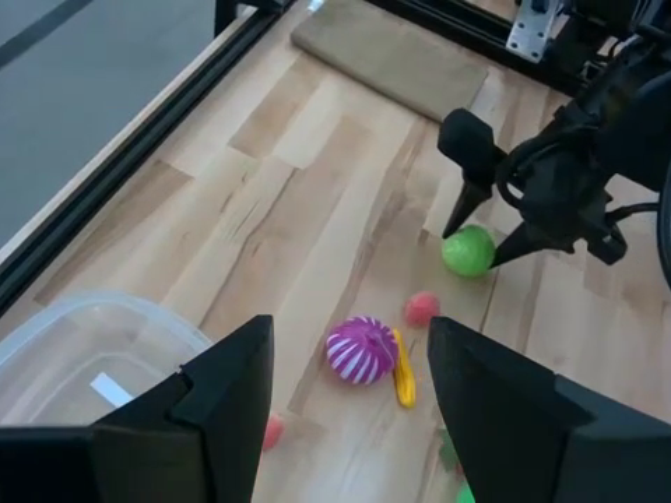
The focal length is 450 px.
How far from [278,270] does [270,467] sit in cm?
16.4

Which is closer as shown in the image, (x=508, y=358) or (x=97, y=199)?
(x=508, y=358)

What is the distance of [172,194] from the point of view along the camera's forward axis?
1.389ft

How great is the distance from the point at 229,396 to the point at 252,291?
1.092ft

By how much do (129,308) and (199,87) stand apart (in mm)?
270

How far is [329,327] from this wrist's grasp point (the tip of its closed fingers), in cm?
28.8

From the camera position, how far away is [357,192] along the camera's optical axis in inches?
18.75

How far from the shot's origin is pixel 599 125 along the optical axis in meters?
0.32

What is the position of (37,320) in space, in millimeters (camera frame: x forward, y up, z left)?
(298, -48, 205)

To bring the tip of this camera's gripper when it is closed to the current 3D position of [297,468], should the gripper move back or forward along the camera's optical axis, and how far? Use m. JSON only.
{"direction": "forward", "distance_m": 0.224}

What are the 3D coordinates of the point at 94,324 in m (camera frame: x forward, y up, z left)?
(0.339, -0.057, 0.187)

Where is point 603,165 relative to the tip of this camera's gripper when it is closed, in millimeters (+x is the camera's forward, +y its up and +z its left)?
(190, 76, -168)

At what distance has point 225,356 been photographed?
0.08 m

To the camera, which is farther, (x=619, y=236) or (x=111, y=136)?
(x=111, y=136)

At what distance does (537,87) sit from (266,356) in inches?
26.24

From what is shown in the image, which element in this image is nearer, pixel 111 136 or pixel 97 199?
pixel 97 199

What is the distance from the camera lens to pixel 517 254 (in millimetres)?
422

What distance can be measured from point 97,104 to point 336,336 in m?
1.56

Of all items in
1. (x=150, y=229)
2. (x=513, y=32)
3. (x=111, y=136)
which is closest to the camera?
(x=150, y=229)

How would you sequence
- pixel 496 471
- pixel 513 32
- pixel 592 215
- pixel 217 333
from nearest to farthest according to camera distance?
pixel 496 471 < pixel 592 215 < pixel 217 333 < pixel 513 32

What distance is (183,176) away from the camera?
0.44 meters

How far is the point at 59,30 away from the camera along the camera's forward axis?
1663 millimetres

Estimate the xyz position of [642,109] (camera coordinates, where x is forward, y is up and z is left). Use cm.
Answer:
(27.1, 8.2, -17.8)

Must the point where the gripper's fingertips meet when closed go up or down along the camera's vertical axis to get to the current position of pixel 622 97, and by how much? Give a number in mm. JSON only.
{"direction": "up", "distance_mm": 113}

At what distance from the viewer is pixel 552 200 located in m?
0.33

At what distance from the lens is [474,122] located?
377 millimetres

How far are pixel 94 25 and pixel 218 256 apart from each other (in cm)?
179.8
